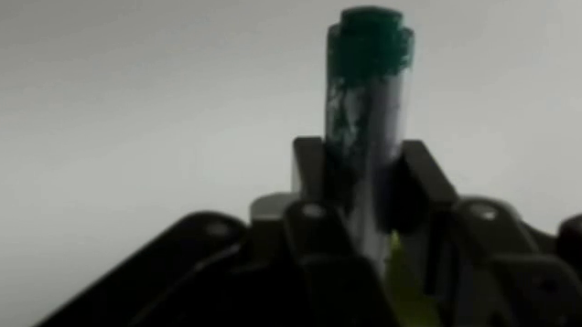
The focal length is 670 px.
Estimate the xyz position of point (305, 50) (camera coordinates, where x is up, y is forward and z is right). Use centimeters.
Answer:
(5.1, 30.0, 0.6)

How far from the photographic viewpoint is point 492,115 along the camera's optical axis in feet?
0.994

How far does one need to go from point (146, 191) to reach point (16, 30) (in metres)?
0.094

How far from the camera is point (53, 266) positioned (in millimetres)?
272

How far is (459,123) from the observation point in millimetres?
301

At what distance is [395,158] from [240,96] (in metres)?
0.148

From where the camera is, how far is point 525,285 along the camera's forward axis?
0.338 ft

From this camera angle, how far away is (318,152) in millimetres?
158

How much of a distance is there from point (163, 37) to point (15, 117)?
0.073 metres

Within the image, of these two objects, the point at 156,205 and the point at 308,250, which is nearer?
the point at 308,250

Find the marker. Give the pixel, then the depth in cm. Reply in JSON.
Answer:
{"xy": [371, 59], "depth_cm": 14.5}

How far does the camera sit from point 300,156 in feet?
0.520

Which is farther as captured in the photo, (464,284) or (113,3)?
(113,3)

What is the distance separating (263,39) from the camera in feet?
0.980

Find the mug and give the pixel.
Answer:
(413,300)

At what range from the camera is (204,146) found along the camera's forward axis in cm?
28.7

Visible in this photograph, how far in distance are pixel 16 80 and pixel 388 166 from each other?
0.641ft

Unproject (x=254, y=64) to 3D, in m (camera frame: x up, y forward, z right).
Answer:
(0.044, 0.296, -0.016)
